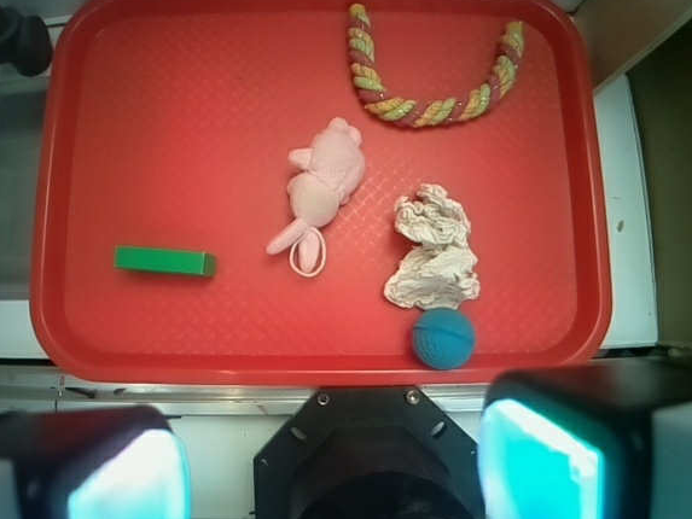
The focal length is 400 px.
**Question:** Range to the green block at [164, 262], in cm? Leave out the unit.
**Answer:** 25.3

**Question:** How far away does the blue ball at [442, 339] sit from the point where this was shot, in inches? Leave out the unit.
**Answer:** 10.5

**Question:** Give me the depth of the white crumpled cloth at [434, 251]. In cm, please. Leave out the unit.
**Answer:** 27.6

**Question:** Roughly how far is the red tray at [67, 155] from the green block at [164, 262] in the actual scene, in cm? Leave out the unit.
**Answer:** 12.2

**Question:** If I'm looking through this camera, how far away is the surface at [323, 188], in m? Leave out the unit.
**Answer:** 0.264

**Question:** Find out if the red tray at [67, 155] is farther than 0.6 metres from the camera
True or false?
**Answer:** false

